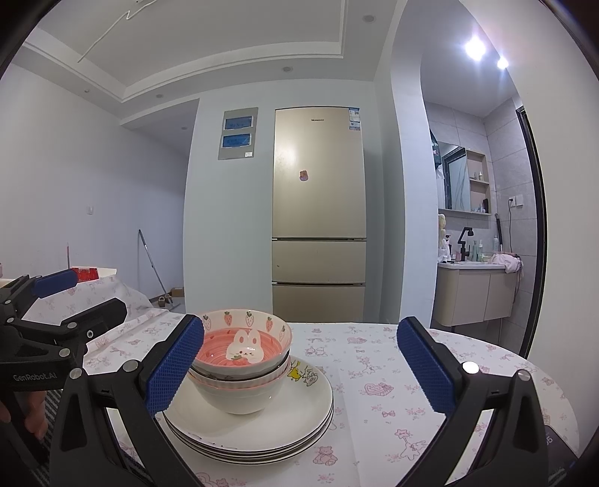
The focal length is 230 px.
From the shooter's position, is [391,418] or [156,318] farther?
[156,318]

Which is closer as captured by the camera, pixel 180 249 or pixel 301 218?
pixel 301 218

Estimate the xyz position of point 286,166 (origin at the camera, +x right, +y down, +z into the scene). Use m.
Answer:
(-0.066, -0.471, 1.250)

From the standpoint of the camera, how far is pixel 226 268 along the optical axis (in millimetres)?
1846

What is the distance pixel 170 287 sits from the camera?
3305mm

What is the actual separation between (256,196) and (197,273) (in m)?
0.839

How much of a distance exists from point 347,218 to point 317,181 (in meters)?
0.264

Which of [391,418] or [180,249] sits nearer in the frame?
[391,418]

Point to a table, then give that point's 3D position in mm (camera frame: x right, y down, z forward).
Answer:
(374,360), at (146, 210, 386)

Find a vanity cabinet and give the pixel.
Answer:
[472, 296]

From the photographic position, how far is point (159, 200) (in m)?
2.995

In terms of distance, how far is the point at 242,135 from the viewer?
1.789m

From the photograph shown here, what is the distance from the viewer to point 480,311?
1.218m

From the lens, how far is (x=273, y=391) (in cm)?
20.3

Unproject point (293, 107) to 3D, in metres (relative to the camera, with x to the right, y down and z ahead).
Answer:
(-0.030, -0.878, 1.230)

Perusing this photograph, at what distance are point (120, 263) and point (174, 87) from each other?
217.0 centimetres

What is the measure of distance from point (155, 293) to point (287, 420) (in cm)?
349.7

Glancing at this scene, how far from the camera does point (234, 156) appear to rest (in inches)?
70.94

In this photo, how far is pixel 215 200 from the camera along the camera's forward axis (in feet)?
6.009
